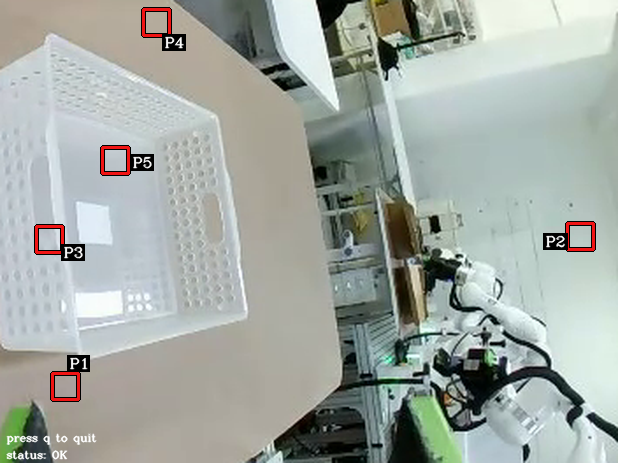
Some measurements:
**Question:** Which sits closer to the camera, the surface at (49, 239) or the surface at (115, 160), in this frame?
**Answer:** surface at (49, 239)

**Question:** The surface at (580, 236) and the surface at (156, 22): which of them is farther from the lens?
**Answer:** surface at (580, 236)

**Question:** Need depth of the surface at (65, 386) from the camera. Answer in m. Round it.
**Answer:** 0.45

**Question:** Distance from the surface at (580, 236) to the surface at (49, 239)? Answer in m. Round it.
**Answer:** 5.06

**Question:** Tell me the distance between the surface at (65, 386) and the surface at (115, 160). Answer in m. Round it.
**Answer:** 0.22

